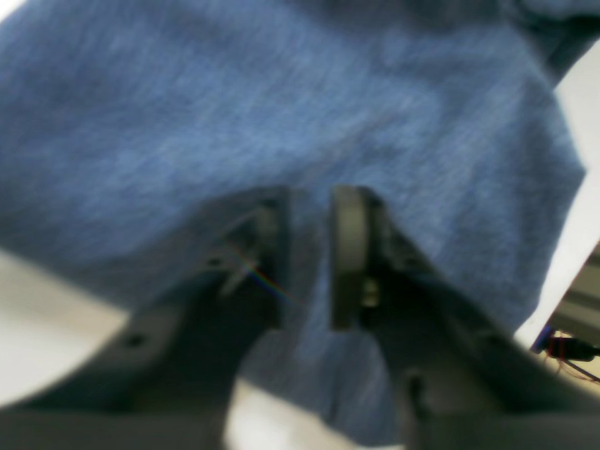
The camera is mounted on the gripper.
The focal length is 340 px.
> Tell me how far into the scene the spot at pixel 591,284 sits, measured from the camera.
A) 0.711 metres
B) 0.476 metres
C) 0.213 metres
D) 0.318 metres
C
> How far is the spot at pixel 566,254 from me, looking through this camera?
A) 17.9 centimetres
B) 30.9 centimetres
A
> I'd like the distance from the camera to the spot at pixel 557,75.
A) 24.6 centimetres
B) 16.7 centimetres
B
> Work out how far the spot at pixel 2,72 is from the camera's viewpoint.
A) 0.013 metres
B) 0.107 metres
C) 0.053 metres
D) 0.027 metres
B
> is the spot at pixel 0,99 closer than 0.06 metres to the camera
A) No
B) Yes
A
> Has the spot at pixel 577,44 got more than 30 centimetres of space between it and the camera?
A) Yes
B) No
B
